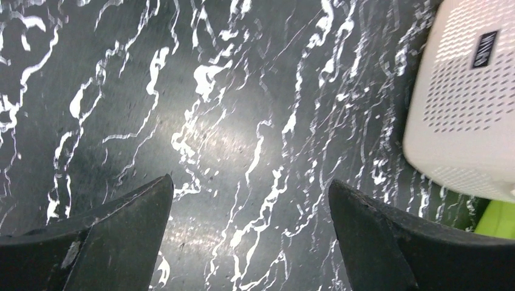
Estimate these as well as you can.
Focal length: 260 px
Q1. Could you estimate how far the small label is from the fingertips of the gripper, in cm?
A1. ~43.8 cm

